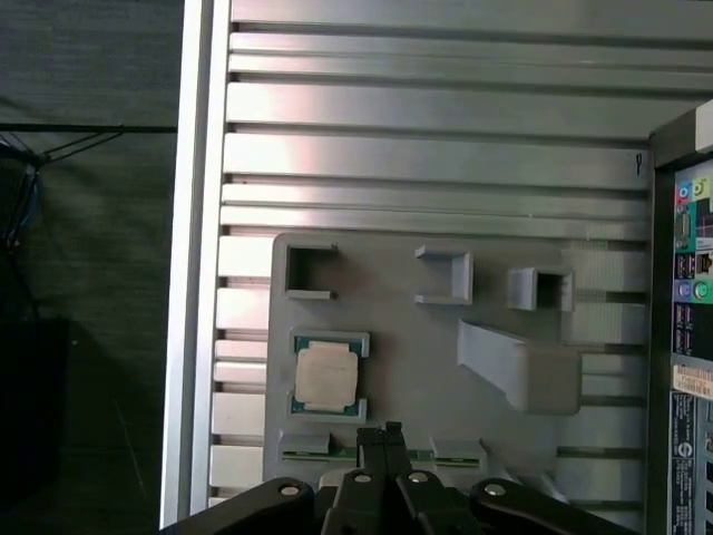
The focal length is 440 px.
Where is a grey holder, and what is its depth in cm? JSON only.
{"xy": [538, 373], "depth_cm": 18.9}
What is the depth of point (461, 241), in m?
0.34
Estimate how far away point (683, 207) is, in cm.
30.9
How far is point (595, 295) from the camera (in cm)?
33.7
